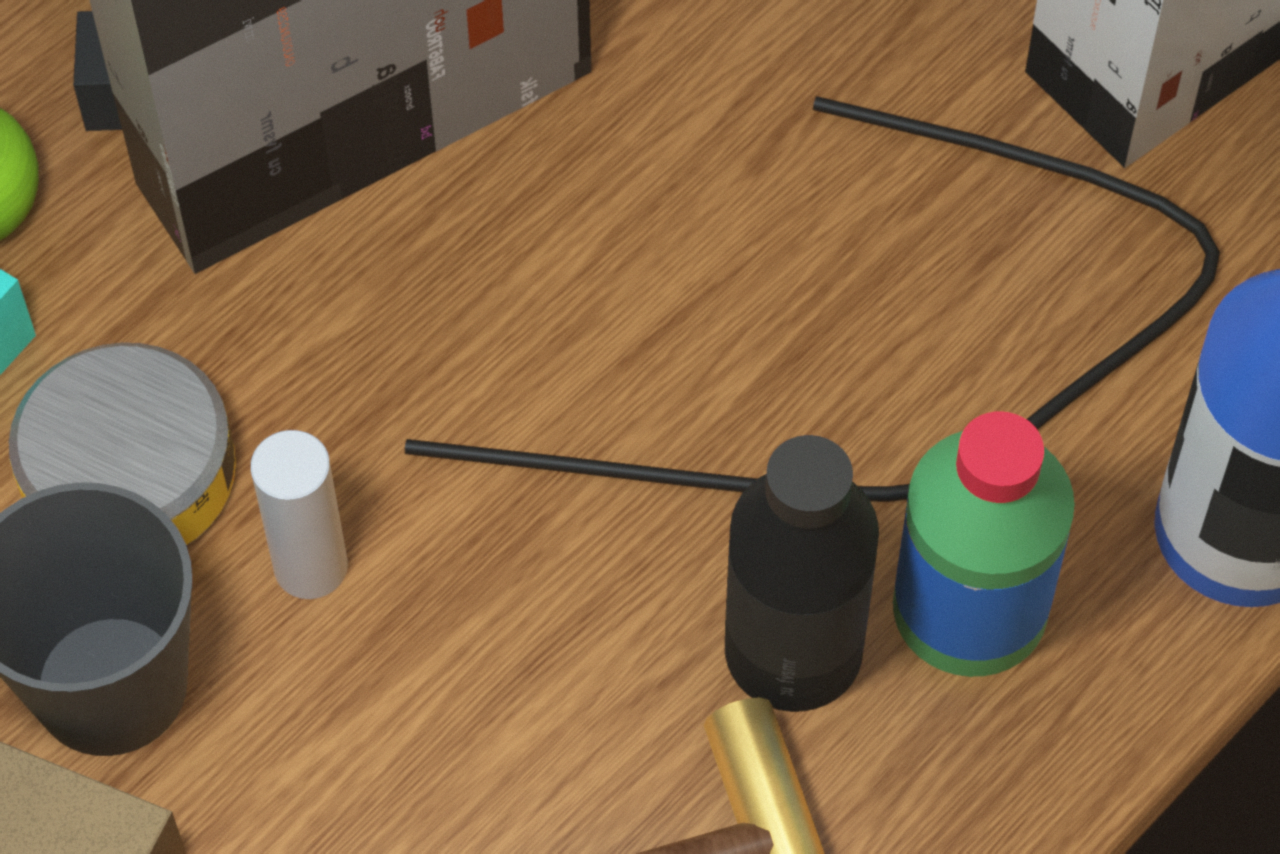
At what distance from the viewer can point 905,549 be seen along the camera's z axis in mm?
1200

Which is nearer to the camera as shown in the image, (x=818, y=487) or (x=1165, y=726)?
(x=818, y=487)

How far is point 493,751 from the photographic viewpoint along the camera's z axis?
1227 millimetres

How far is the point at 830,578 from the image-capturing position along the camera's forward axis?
3.755ft

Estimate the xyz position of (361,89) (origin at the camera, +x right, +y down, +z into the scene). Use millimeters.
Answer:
(-111, -135, 1291)

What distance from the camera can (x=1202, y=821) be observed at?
200.9 cm

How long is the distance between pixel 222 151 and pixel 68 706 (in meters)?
0.239

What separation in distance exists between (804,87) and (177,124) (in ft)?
0.926

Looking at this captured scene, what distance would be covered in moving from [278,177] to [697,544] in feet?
0.743

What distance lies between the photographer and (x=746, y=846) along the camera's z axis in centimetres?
118.1

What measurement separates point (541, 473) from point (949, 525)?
19.5 cm

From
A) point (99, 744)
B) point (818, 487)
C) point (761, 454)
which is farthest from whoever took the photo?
point (761, 454)

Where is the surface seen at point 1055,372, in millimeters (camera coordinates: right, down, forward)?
(168, -22, 1307)

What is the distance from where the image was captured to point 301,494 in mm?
1185

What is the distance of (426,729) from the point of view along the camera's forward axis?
1.231 metres

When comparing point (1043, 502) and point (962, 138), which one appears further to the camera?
point (962, 138)

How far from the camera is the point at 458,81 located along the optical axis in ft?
4.350

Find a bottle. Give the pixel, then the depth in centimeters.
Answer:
(982, 547), 116.0 centimeters
